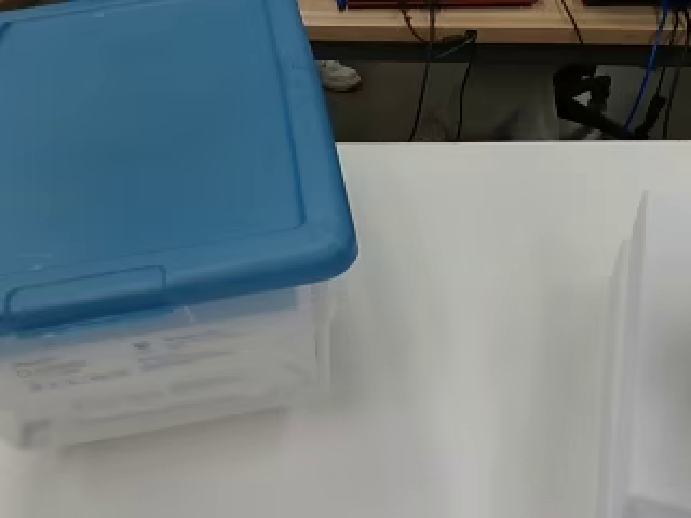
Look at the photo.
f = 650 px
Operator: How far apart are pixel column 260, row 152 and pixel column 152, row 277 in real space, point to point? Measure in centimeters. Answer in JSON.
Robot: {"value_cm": 14.0}
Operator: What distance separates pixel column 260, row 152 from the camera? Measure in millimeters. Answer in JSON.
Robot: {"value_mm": 467}
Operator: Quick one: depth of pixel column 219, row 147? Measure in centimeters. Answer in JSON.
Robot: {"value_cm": 47.7}
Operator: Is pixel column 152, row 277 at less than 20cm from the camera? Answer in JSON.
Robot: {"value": false}
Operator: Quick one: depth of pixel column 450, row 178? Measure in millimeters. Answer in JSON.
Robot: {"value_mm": 729}
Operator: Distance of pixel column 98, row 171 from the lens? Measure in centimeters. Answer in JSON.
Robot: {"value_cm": 47.1}
